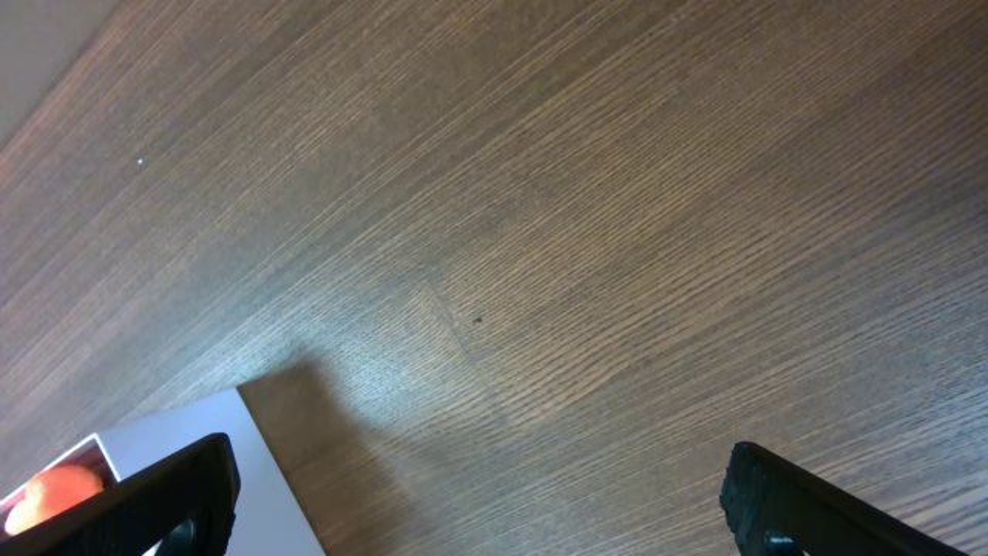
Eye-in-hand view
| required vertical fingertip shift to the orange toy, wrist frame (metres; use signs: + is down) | 0.142 |
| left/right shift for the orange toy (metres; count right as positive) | -0.229 |
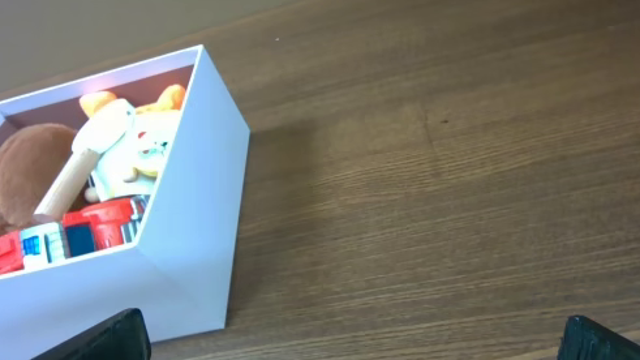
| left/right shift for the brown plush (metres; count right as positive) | -0.227 |
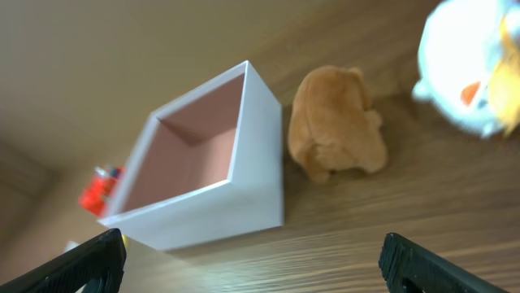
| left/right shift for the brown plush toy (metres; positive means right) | 0.066 |
